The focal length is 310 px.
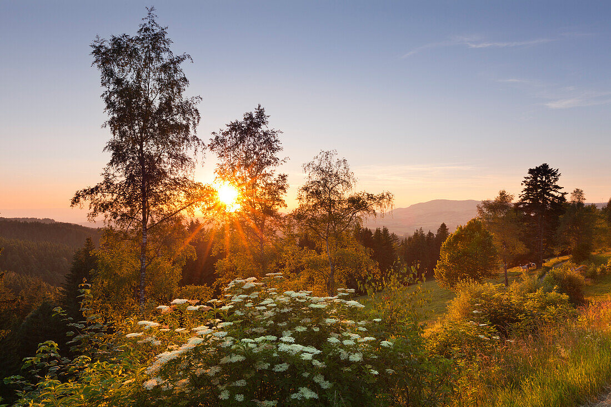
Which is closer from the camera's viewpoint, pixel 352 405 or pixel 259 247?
pixel 352 405

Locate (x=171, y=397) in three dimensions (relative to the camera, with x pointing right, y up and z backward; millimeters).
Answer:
(-1751, -2538, -4078)

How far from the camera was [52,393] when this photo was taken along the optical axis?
4.39 m

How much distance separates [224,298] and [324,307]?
2523mm

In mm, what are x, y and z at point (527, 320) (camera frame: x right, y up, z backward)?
(8003, -4207, -11266)

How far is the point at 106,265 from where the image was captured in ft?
51.2

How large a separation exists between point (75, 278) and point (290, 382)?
39.0 metres

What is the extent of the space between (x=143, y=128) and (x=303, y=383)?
1436cm

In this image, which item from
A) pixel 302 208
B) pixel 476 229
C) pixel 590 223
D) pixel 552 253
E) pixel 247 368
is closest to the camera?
pixel 247 368

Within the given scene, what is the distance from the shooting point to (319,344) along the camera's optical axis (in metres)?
5.07

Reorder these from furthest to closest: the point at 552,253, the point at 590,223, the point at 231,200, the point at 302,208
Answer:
1. the point at 552,253
2. the point at 590,223
3. the point at 302,208
4. the point at 231,200

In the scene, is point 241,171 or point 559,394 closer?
point 559,394

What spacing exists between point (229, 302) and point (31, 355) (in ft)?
114

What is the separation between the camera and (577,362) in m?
5.01

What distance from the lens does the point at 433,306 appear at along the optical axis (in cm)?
3259

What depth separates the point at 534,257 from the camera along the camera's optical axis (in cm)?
4997

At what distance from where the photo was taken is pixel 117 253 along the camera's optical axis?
15383mm

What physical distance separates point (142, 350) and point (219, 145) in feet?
49.2

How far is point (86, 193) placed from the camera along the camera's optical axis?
548 inches

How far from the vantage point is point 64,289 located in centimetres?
3772

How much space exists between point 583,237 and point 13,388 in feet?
201

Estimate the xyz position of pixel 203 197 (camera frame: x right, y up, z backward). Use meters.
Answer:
(-5.31, 0.32, -16.27)

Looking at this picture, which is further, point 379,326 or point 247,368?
point 379,326
